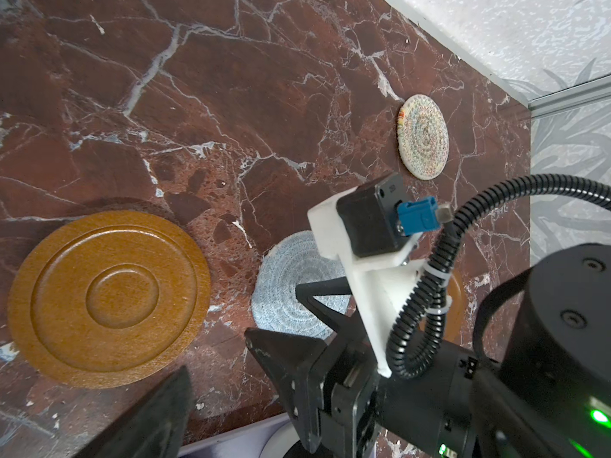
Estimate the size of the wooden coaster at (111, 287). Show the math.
Physical size ≈ 10.7 cm
Edge pixels: (69, 224), (149, 374)
Size in pixels = sqrt((149 - 69)^2 + (374 - 224)^2) = 170 px
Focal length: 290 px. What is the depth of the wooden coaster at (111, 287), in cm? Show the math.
Depth = focal length * physical size / size in pixels = 290 * 10.7 / 170 = 18.3 cm
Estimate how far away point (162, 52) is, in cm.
22.1
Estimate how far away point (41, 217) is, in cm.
18.1
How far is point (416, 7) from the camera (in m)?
0.43
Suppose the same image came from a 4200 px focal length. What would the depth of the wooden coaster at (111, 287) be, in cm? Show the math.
Depth = focal length * physical size / size in pixels = 4200 * 10.7 / 170 = 264.4 cm
